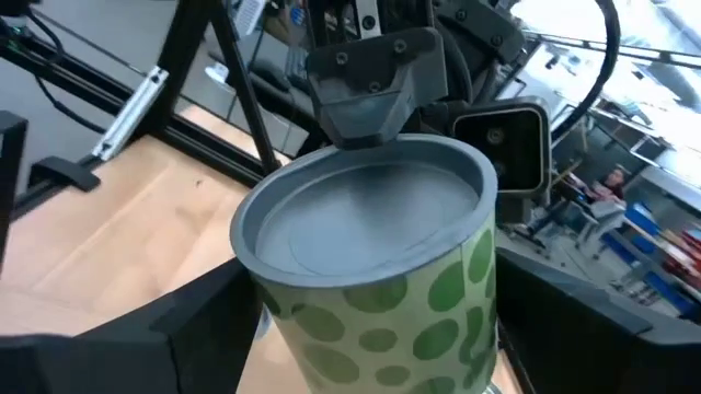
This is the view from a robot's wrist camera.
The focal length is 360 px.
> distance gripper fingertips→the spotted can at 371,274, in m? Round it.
0.04 m
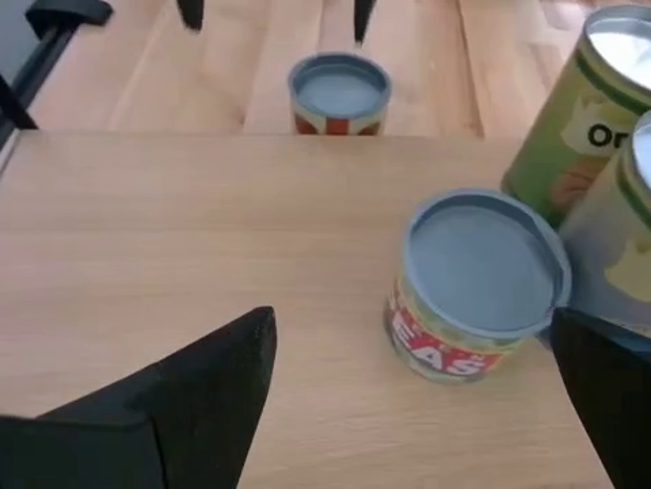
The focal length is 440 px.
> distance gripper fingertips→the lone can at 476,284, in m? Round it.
0.06 m
